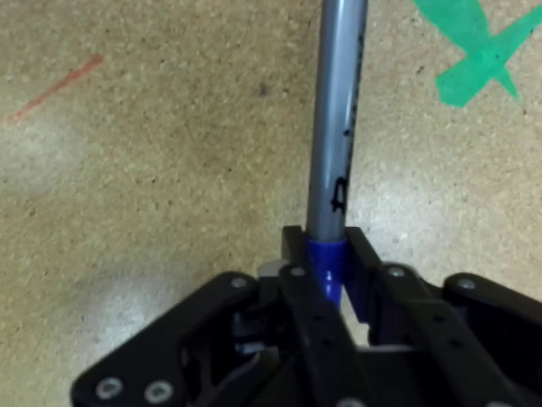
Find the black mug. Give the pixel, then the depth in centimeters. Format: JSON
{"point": null, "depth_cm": null}
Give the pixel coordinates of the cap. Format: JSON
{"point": [328, 259]}
